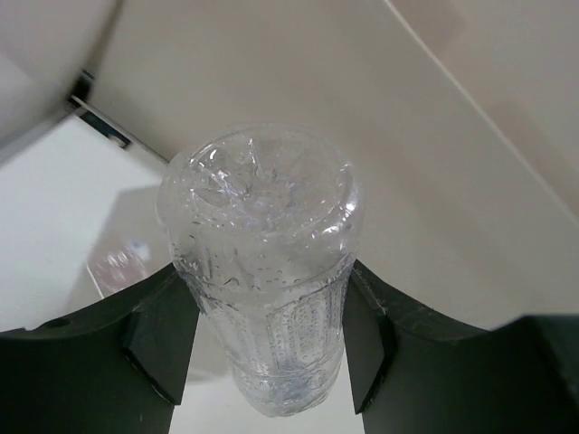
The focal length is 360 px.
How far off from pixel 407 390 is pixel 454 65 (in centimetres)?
61.9

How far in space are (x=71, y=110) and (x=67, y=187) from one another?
210 mm

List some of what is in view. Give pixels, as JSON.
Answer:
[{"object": "clear bottle", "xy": [262, 226]}]

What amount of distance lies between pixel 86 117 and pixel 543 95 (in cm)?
83.7

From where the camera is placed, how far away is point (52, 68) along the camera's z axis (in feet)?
1.976

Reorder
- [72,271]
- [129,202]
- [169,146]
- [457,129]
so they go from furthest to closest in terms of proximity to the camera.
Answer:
[169,146]
[457,129]
[72,271]
[129,202]

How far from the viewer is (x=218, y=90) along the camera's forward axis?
0.678 meters

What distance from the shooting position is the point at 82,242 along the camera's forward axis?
0.588m

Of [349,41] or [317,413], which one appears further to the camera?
[317,413]

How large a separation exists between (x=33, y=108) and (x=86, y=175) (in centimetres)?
15.0

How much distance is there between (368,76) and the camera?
60.3cm

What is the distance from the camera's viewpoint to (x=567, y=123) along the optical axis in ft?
1.900

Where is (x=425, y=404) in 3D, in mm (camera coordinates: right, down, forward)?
(26, 33, 63)

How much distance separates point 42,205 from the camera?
577 millimetres

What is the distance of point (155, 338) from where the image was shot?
9.8 centimetres

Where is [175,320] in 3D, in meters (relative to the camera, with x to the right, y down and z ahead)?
(-0.034, 0.032, 0.114)

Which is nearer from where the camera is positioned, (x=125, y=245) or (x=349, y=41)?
(x=125, y=245)

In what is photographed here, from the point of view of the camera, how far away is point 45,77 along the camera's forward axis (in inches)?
23.71
